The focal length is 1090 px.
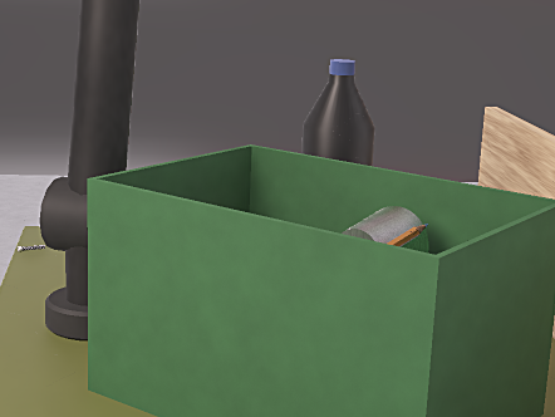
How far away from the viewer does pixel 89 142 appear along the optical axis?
1216 mm

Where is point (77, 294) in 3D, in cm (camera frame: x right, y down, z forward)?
(-22.9, 9.9, 124.7)

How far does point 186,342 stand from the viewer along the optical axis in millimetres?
1012

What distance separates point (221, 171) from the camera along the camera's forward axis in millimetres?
1212

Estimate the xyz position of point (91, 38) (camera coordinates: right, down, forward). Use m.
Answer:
(-0.206, -0.188, 1.209)

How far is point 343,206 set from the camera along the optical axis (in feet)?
3.903

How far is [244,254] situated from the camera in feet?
3.126

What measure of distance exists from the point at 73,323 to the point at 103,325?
165mm

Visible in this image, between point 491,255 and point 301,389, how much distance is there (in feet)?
0.651

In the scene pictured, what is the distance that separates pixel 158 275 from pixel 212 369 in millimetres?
101

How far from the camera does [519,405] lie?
1.038 metres

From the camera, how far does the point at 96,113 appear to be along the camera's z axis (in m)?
1.213

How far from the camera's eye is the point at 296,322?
931 millimetres

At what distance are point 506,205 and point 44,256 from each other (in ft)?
2.395

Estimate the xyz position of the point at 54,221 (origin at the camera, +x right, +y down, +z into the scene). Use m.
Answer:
(-0.250, 0.015, 1.222)

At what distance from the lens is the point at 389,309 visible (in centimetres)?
87.4
